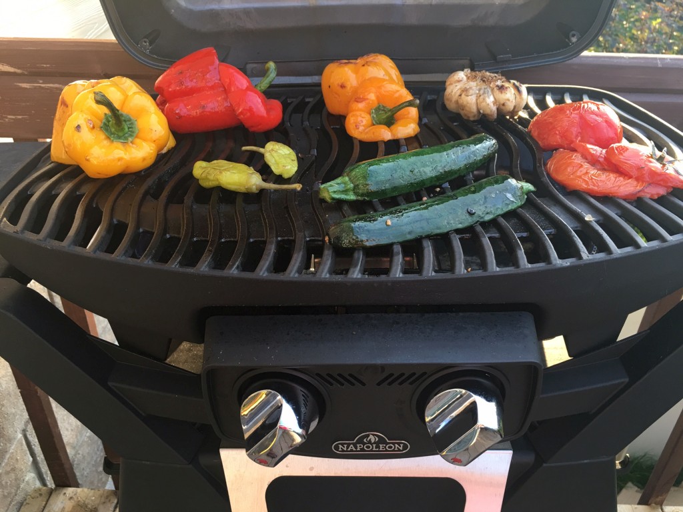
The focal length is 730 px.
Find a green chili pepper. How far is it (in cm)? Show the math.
Location: (234, 177)
Edge pixels: (192, 169), (300, 189)
Size in pixels = sqrt((300 - 192)**2 + (189 - 169)**2) = 110 px
Actual size ~ 9.7 cm
Depth = focal length * actual size / size in pixels = 730 * 9.7 / 110 = 64.4 cm
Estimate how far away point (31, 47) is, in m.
0.92
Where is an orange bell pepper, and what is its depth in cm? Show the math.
Location: (352, 78)
Edge pixels: (322, 94), (393, 61)
Size in pixels = sqrt((393 - 322)**2 + (94 - 61)**2) = 78 px
Actual size ~ 8.2 cm
Depth = focal length * actual size / size in pixels = 730 * 8.2 / 78 = 76.7 cm
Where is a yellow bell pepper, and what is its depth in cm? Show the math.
Location: (109, 127)
Edge pixels: (54, 123), (171, 135)
Size in pixels = sqrt((171 - 54)**2 + (135 - 123)**2) = 118 px
Actual size ~ 10.9 cm
Depth = focal length * actual size / size in pixels = 730 * 10.9 / 118 = 67.4 cm
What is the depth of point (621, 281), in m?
0.56
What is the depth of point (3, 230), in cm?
57.9
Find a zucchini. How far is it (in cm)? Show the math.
Location: (433, 215)
Edge pixels: (329, 239), (533, 188)
Size in pixels = sqrt((533 - 329)**2 + (239 - 188)**2) = 210 px
Actual size ~ 17.4 cm
Depth = focal length * actual size / size in pixels = 730 * 17.4 / 210 = 60.5 cm
